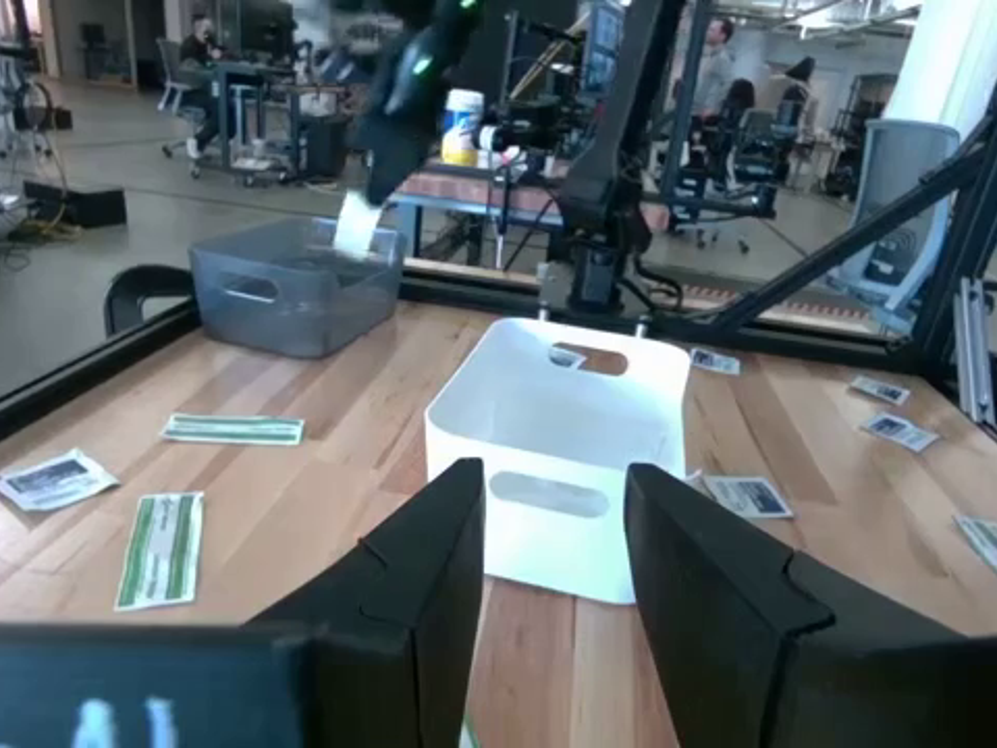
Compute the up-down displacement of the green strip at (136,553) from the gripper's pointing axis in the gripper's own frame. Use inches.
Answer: 5.7 in down.
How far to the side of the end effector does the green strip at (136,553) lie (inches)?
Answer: 7.9 in to the left.
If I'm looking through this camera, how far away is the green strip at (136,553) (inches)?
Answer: 13.4 in.
